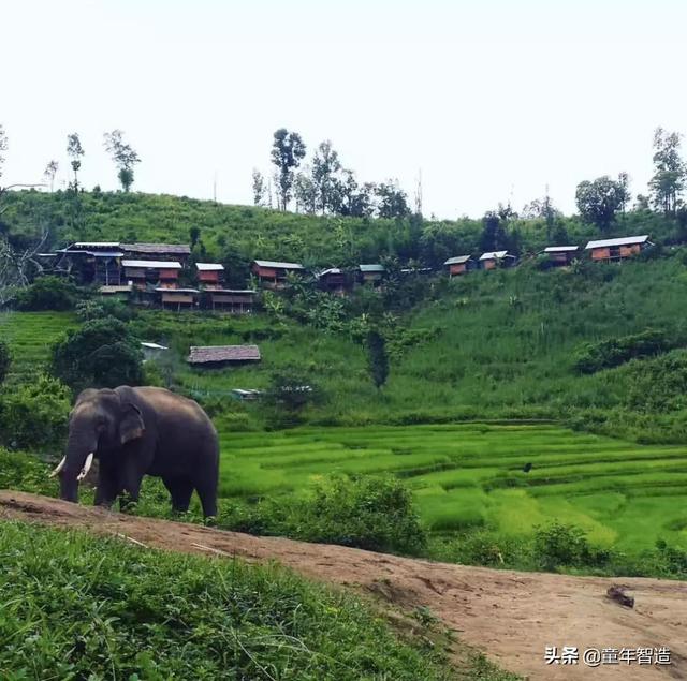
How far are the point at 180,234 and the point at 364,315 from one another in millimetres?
22773

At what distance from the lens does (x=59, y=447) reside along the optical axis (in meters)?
23.3

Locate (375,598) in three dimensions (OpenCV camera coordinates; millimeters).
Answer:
(299, 2441, 7809)

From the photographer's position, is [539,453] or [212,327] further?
[212,327]

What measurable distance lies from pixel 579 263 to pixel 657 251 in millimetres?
6556

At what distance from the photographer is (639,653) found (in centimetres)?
769

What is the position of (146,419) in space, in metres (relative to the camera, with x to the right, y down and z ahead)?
(-3.38, 1.36, 14.18)

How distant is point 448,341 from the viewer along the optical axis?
183ft

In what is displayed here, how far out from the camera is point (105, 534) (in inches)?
270

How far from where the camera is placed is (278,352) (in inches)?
2060

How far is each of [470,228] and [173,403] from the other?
66395mm

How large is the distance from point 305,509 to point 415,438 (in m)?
19.1

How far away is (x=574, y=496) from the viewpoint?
968 inches

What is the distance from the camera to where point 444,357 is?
5231cm

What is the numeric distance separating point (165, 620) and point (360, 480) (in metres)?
12.0

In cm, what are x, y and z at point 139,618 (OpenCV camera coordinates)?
(-117, 158, 471)

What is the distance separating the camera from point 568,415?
130ft

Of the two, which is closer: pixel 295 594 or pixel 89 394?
pixel 295 594

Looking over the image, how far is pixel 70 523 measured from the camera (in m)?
7.84

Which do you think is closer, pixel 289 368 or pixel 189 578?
pixel 189 578

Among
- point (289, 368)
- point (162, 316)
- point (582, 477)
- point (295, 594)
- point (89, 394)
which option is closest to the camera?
point (295, 594)

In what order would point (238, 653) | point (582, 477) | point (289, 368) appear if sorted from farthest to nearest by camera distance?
point (289, 368) → point (582, 477) → point (238, 653)

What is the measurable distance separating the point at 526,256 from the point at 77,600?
225ft
